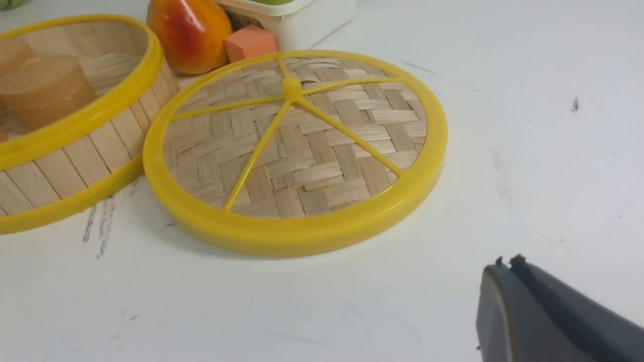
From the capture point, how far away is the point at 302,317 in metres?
0.255

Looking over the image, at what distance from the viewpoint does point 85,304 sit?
0.286 metres

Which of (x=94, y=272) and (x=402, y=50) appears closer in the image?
(x=94, y=272)

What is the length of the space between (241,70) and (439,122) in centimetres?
17.3

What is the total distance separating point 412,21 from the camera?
48.1cm

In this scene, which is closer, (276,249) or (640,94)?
(276,249)

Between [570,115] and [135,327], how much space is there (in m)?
0.329

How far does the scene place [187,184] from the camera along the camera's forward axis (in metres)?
0.298

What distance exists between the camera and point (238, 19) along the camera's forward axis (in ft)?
1.492

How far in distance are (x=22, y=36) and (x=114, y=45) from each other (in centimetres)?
8.2

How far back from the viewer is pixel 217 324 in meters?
0.260

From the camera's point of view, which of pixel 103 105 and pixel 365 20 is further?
pixel 365 20

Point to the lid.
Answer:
(297, 151)

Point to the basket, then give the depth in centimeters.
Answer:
(76,151), 31.9 centimeters

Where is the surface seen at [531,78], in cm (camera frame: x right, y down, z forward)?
(17.2, -8.8, 37.8)

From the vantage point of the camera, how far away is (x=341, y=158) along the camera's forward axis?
11.51 inches

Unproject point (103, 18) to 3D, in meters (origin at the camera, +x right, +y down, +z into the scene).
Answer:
(-0.202, -0.154, 0.424)

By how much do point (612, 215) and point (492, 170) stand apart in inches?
2.92

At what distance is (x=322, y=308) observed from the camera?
0.256 m
